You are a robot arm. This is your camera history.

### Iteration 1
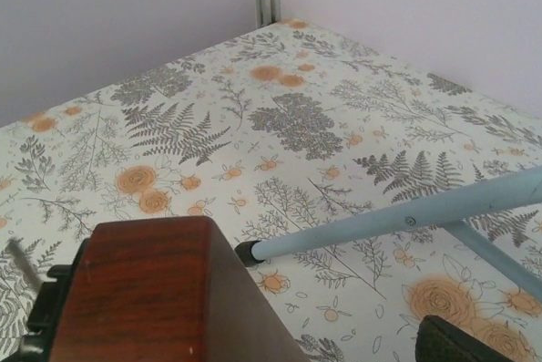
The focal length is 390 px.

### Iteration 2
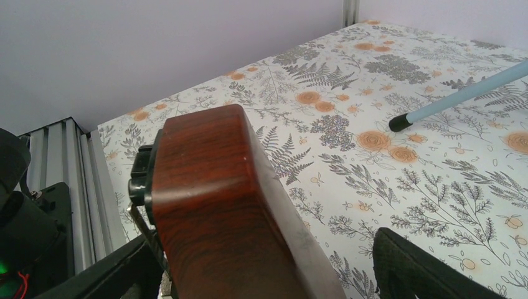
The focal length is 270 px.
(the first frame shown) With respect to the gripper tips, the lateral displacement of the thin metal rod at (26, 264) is 18.7 cm left.
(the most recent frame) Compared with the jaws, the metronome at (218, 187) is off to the left.
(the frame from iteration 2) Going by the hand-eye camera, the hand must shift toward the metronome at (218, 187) up.
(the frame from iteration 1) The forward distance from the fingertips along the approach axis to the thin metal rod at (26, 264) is 18.6 cm.
